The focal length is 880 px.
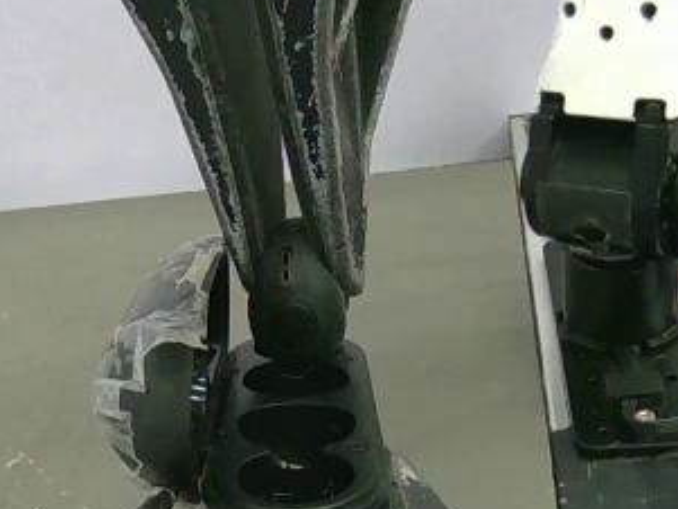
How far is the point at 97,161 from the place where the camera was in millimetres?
841

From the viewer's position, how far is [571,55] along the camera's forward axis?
426 millimetres

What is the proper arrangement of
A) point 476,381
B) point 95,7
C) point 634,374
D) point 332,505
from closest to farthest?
1. point 332,505
2. point 634,374
3. point 476,381
4. point 95,7

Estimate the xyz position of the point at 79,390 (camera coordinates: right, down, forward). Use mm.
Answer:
(-170, 89, 562)

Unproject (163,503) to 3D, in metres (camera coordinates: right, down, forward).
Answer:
(-0.024, 0.033, 0.114)

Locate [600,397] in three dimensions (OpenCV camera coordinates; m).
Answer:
(0.140, 0.077, 0.473)

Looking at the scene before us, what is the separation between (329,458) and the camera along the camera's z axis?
118 mm

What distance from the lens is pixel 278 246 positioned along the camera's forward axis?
0.140 meters

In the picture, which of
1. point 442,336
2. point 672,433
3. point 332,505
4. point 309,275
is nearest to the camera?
point 332,505

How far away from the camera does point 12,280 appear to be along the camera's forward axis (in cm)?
69.7

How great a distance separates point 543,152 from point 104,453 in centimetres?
29.8

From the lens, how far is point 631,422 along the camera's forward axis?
45.3cm

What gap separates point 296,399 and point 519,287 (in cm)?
47.8

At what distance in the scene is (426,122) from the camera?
80.1 centimetres

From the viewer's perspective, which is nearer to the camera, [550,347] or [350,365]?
[350,365]

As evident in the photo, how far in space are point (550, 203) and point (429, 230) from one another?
0.745 feet

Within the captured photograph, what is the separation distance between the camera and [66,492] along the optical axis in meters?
0.482

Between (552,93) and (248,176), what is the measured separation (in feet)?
1.074

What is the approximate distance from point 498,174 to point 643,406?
1.000ft

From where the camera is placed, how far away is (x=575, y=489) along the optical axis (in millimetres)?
434

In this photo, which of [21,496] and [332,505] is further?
[21,496]

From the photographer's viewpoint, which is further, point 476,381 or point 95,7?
point 95,7

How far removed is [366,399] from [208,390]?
3.1cm
